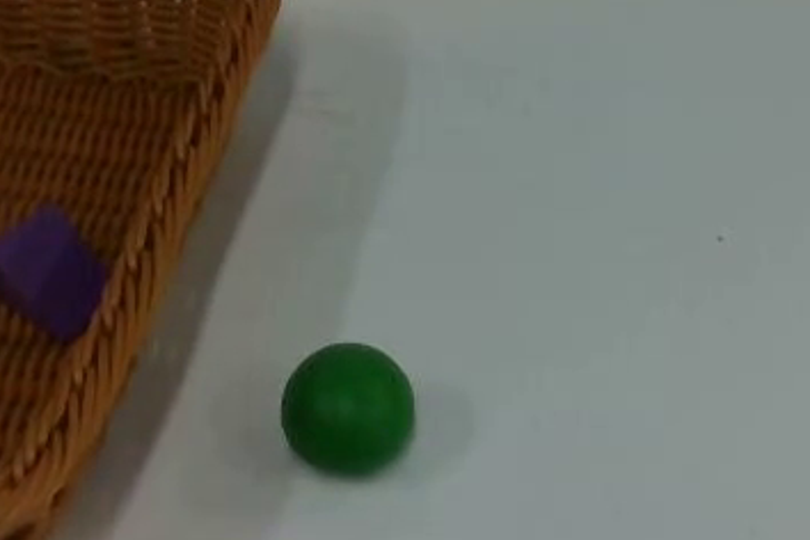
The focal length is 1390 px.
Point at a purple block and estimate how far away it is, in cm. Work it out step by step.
Location: (37, 266)
Endpoints: (11, 305), (88, 249)
Size in pixels = sqrt((88 - 11)^2 + (305 - 249)^2) = 95 px
Actual size ≈ 3.4 cm
Distance = focal length * actual size / size in pixels = 1390 * 3.4 / 95 = 49.7 cm
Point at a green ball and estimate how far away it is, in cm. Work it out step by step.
Location: (348, 406)
Endpoints: (282, 409), (413, 409)
Size in pixels = 413 - 282 = 131 px
Actual size ≈ 4.2 cm
Distance = focal length * actual size / size in pixels = 1390 * 4.2 / 131 = 44.6 cm
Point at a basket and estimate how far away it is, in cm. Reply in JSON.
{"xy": [21, 60], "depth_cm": 59.9}
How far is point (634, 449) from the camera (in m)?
0.476
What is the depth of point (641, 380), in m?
0.497
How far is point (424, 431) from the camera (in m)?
0.479
